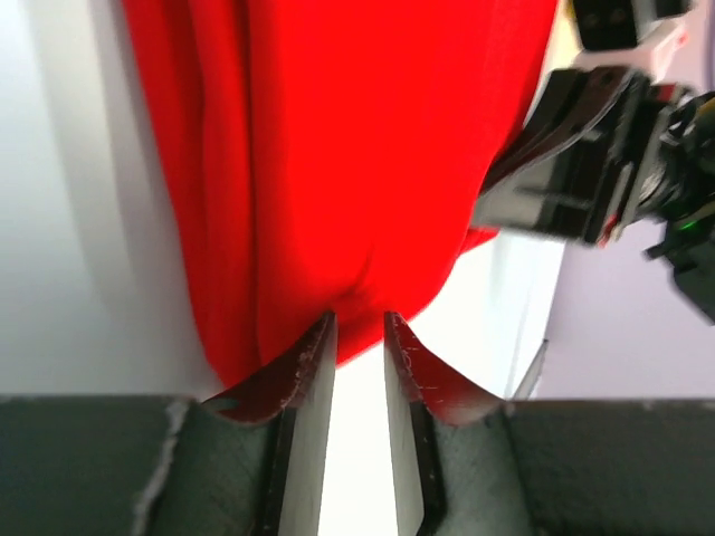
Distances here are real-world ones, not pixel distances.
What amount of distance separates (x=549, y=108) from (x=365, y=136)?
0.182 meters

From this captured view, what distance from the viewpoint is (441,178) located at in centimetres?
18.8

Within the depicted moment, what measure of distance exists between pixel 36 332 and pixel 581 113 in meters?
0.268

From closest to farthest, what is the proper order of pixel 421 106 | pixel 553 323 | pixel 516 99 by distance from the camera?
pixel 421 106, pixel 516 99, pixel 553 323

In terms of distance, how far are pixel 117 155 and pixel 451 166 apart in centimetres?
13.9

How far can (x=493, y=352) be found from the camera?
0.457m

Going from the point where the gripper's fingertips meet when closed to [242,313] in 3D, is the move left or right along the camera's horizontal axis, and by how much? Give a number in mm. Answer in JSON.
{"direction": "left", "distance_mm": 29}

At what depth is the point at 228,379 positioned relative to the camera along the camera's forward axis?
120 millimetres

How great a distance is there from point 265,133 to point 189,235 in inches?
1.21

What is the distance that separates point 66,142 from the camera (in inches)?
3.16

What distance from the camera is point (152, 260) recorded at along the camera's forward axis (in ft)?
0.331

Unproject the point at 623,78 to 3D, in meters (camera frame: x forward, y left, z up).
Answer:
(0.241, -0.146, 0.108)

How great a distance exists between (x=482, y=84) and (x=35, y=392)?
199 mm

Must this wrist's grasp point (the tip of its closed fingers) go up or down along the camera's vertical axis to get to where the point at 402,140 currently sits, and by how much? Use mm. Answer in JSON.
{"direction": "up", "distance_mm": 65}

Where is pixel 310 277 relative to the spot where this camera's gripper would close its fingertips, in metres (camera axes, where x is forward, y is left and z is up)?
(-0.022, 0.013, 0.016)

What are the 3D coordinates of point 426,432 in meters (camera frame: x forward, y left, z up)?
(0.066, -0.010, -0.025)

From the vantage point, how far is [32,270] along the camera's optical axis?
0.261 feet

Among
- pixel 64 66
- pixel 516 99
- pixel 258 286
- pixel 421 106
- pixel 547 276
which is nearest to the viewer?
pixel 64 66

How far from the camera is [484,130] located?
0.700 feet

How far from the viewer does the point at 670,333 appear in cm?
75.6

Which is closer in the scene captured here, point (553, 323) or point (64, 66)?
point (64, 66)

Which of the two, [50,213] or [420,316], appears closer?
[50,213]

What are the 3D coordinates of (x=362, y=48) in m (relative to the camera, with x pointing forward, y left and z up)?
(0.127, 0.000, 0.065)

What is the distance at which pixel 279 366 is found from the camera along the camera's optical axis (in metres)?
0.097

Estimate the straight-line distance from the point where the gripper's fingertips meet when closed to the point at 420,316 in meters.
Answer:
0.107

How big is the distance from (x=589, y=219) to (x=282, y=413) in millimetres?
247

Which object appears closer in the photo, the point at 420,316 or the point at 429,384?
the point at 429,384
